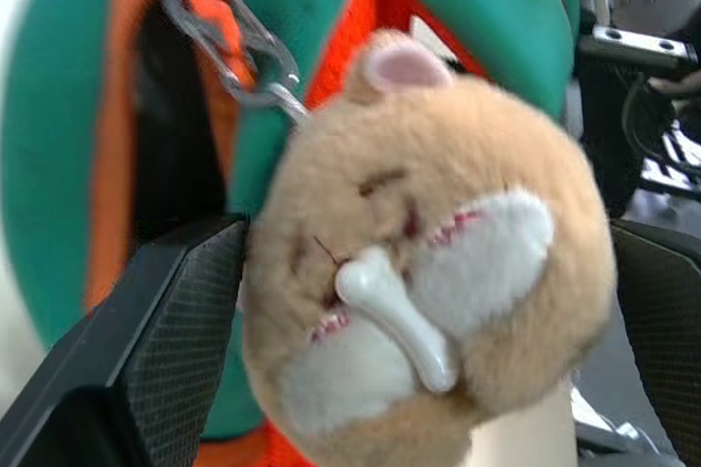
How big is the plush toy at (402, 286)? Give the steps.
Physical size: about 6.9 cm
Endpoints: (282, 431), (544, 116)
Apparent size = sqrt((544 - 282)^2 + (431 - 116)^2) = 410 px
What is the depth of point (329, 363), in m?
0.084
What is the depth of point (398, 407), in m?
0.082
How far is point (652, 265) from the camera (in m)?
0.083
